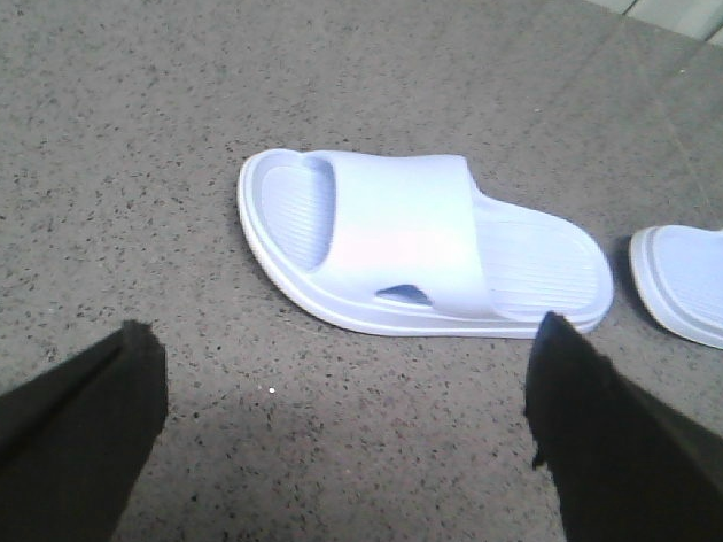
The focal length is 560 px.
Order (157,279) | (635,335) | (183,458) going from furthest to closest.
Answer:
(635,335) > (157,279) > (183,458)

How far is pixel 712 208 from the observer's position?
0.491 metres

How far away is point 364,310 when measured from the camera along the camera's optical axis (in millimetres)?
291

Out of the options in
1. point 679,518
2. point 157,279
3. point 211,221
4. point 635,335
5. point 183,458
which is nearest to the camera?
point 679,518

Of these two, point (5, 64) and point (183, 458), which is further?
point (5, 64)

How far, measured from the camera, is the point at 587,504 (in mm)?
87

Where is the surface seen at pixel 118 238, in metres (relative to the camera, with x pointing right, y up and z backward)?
(-0.122, 0.017, -0.283)

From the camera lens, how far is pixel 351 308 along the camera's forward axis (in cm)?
29.0

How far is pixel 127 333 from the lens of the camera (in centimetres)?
9.2

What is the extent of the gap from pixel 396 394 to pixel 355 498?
56 mm

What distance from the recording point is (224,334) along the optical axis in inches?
10.99

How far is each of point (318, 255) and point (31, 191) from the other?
0.145 meters

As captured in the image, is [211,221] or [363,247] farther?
[211,221]

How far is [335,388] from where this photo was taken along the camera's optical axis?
286mm

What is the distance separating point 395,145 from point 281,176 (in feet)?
0.361

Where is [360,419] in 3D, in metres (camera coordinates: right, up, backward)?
(0.000, -0.073, -0.283)

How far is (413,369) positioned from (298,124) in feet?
0.573

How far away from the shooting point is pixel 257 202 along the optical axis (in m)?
0.291

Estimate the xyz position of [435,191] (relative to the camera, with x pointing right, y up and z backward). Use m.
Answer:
(0.039, 0.042, -0.297)

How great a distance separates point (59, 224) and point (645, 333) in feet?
1.178

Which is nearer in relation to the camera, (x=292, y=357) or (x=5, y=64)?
(x=292, y=357)

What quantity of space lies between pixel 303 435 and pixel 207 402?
0.047 m

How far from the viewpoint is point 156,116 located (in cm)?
32.9
